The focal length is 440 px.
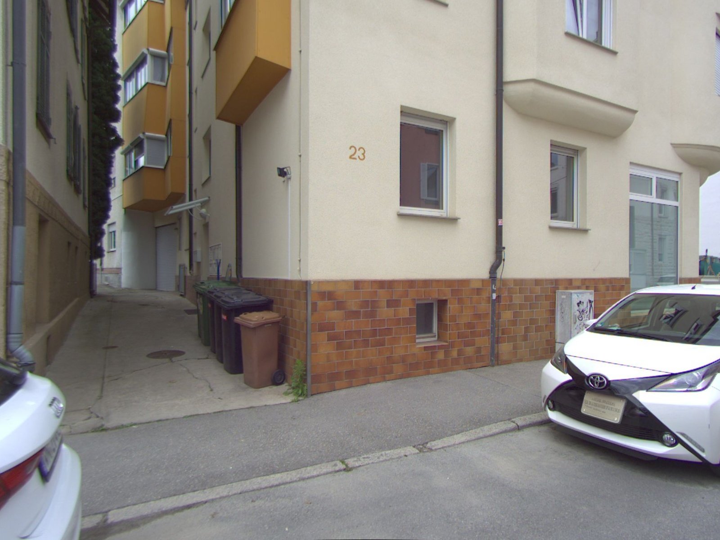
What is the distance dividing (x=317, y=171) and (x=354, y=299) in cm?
162

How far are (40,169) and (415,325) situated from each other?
5849 mm

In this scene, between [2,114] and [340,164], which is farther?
[340,164]

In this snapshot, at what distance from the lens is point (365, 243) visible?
5858mm

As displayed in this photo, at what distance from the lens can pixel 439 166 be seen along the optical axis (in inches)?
265

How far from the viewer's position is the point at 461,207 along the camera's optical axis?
663cm

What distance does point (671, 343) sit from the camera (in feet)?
12.0

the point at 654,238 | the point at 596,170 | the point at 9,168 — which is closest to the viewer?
the point at 9,168

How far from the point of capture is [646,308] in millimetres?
5350

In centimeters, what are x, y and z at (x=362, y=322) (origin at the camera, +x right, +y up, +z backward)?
(4, -65, -576)

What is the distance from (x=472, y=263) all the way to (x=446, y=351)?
1.38 m

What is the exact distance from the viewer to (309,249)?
17.9ft

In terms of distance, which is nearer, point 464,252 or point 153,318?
point 464,252

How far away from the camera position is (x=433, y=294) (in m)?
6.37

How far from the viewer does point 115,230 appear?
66.6ft

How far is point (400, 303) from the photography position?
607 centimetres

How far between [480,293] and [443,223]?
1.23 m

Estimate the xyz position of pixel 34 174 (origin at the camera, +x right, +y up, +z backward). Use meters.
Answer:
(-4.38, 1.23, -6.09)

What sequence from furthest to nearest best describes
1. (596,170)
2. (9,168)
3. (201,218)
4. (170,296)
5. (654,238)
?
1. (170,296)
2. (201,218)
3. (654,238)
4. (596,170)
5. (9,168)

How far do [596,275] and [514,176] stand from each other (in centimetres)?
262

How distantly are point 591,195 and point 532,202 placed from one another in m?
1.63

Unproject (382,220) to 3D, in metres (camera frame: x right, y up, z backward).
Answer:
(0.31, 0.65, -6.01)

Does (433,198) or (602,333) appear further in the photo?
(433,198)
